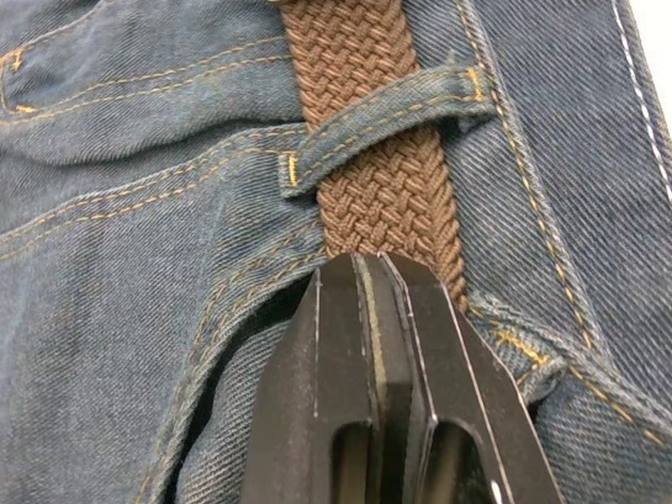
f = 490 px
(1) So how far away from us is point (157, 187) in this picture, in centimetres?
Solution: In this image, the depth of point (157, 187) is roughly 13.1 centimetres.
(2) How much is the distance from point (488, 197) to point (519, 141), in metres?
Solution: The distance of point (488, 197) from point (519, 141) is about 0.013 metres.
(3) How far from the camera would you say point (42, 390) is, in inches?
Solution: Measured from the camera, point (42, 390) is 4.9 inches away.
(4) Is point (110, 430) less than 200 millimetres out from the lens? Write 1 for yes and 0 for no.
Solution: 1
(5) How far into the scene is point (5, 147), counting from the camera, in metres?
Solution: In this image, the depth of point (5, 147) is roughly 0.160 metres.
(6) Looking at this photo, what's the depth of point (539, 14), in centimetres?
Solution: Looking through the camera, point (539, 14) is about 10.3 centimetres away.
